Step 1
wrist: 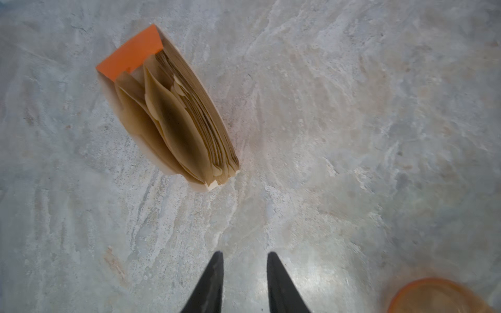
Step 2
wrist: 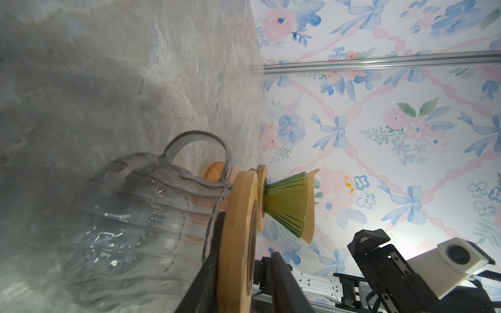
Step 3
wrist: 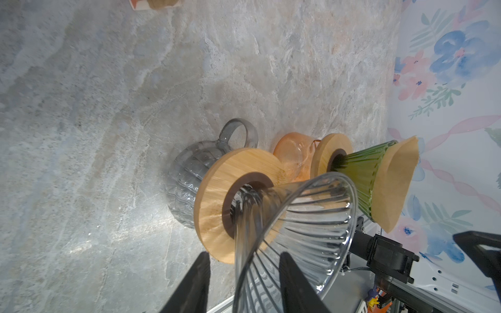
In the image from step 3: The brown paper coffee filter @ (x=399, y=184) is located 0.23 m from the end effector's fingertips.
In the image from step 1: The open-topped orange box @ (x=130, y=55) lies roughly 0.15 m from the fingertips.
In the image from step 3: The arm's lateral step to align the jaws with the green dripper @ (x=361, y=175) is 0.13 m to the right.
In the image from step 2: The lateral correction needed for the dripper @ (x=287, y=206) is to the right.
